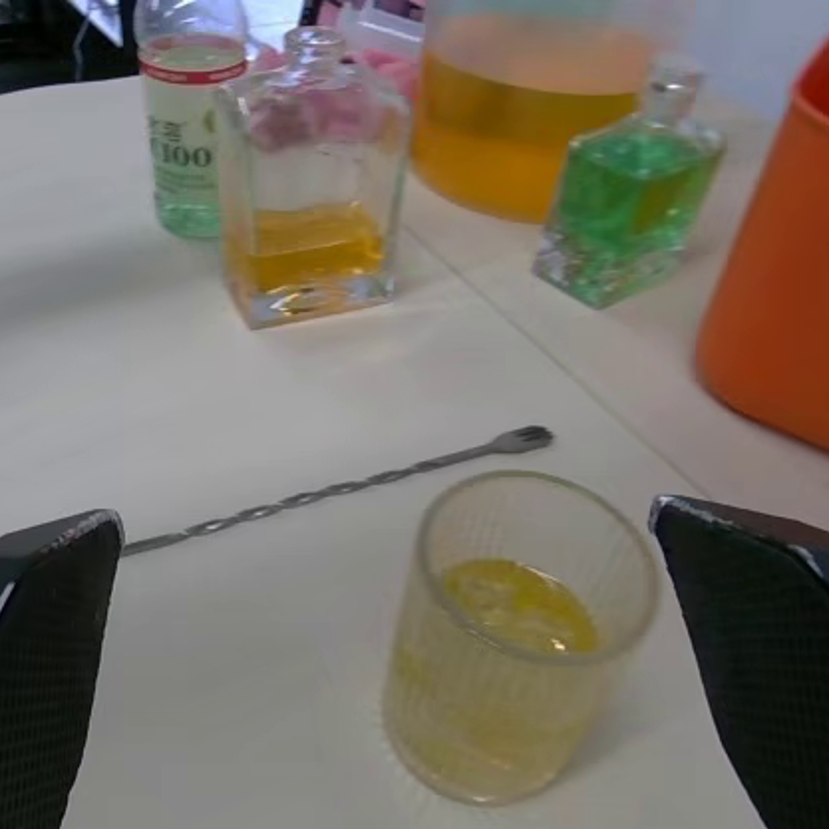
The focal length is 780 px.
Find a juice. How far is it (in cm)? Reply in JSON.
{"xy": [484, 720], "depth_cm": 22.8}
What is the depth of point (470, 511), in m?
0.247
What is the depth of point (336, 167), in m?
0.396
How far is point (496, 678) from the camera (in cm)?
21.1
